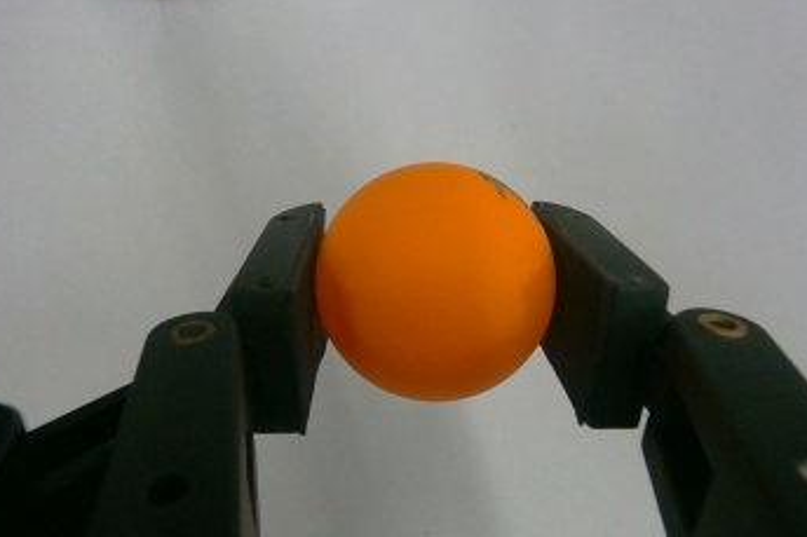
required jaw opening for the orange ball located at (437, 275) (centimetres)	4.2
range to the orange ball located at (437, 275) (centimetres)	8.4
